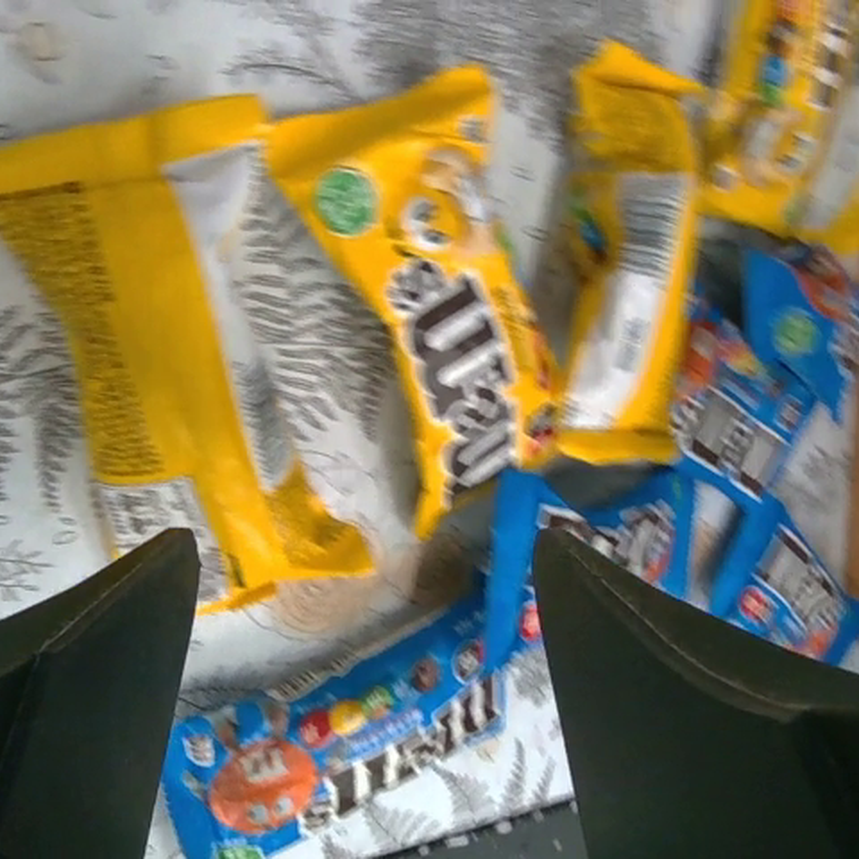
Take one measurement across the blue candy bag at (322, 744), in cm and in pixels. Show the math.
Real span ~ 10.7 cm
Edges: (171, 812), (488, 671)
Apparent span = sqrt((488 - 171)**2 + (812 - 671)**2) = 347 px
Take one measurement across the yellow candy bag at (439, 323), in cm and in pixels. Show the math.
Real span ~ 10.9 cm
Edges: (373, 105), (486, 478)
Apparent span = sqrt((486 - 373)**2 + (478 - 105)**2) = 390 px
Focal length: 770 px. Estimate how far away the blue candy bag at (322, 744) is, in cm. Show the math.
Distance = focal length * real span / apparent span = 770 * 10.7 / 347 = 23.7 cm
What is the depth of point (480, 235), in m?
0.20
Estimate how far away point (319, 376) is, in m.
0.22
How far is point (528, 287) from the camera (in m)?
0.25
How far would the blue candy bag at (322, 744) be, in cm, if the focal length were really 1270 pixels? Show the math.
Distance = focal length * real span / apparent span = 1270 * 10.7 / 347 = 39.2 cm
